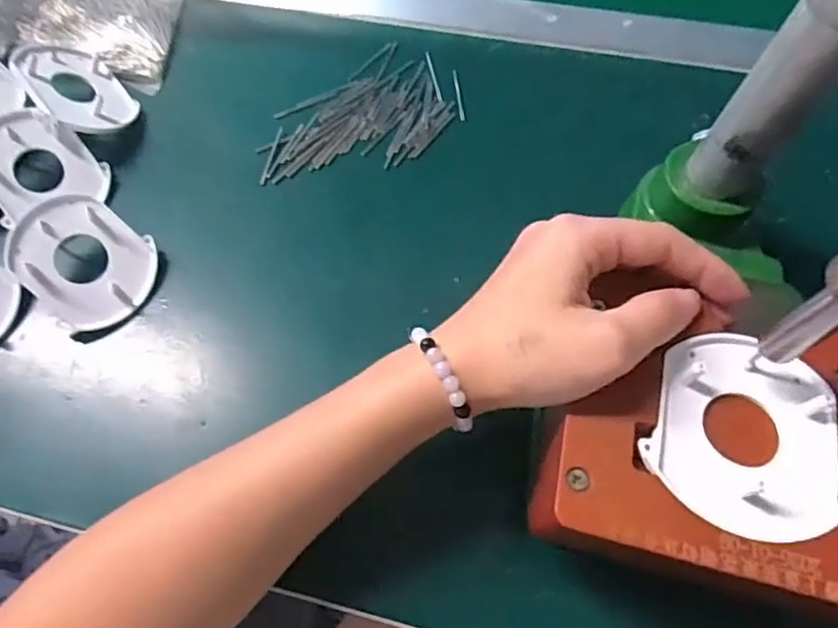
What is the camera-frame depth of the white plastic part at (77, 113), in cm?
36.4
